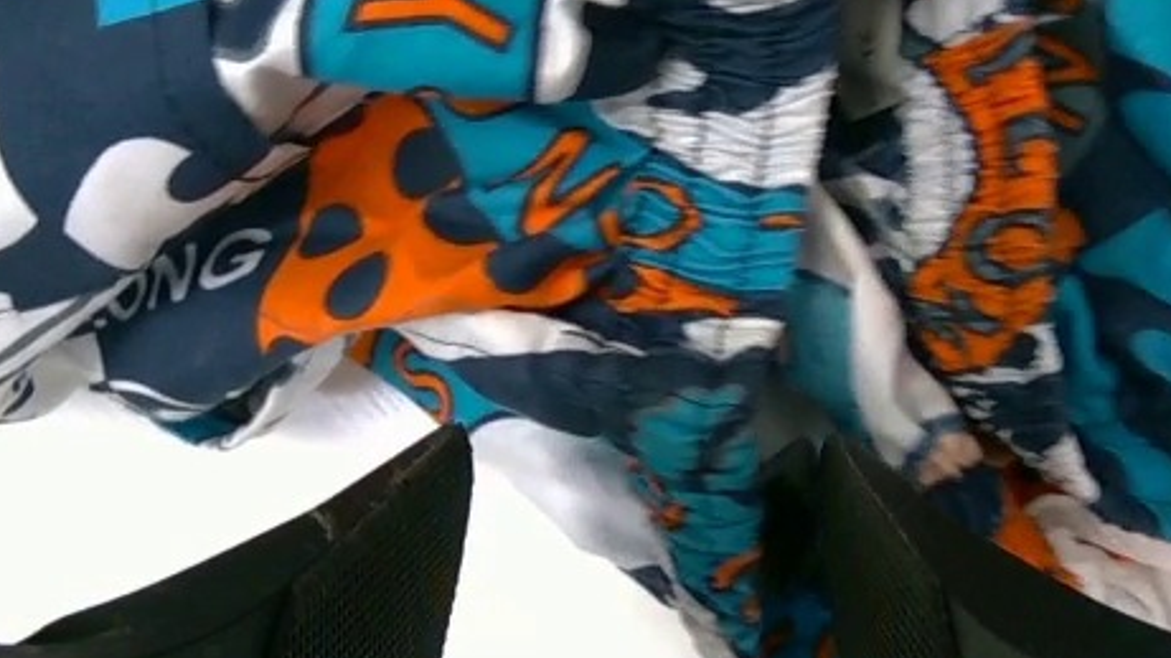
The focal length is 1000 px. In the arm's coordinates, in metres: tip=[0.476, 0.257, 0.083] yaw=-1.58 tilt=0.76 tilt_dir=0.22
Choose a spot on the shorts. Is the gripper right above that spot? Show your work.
Shorts: pixel (735, 483)
Where the gripper would land: (641, 451)
Error right in the image ≈ 0.016 m
Error up in the image ≈ -0.002 m
Image right, in the arm's axes = (cos(yaw), sin(yaw)) = (cos(-1.58), sin(-1.58)) = (-0.009, -1.000)
Image up, in the arm's axes = (-sin(yaw), cos(yaw)) = (1.000, -0.009)
Move = error right · image right + error up · image up = 0.016 · (-0.009, -1.000) + (-0.002) · (1.000, -0.009) = (-0.002, -0.016) m
Goal = tip + move = (0.476, 0.257) + (-0.002, -0.016) = (0.474, 0.241) m
Length of the move = √((-0.002)² + (-0.016)²) = 0.016 m
Lined up (within 0.02 m)? 0.016 < 0.02, so yes
